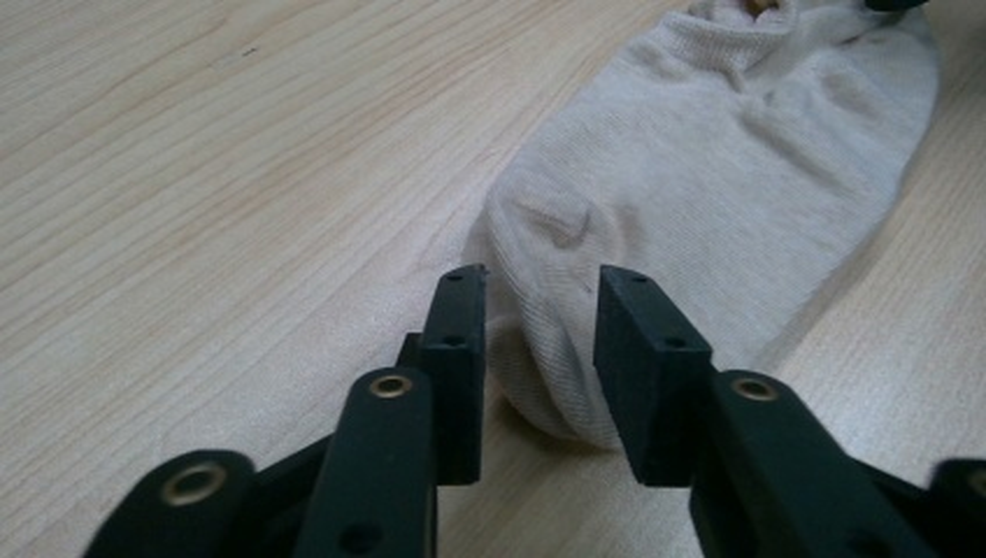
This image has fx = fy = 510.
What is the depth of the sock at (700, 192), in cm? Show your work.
Actual size ~ 9.0 cm
Edges: (592, 84), (807, 299)
Size in the image = sqrt((807 - 592)**2 + (299 - 84)**2) = 304 px
Depth = focal length * actual size / size in the image = 510 * 9.0 / 304 = 15.1 cm
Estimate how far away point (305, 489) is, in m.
0.06
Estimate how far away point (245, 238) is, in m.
0.14
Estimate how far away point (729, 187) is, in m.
0.14
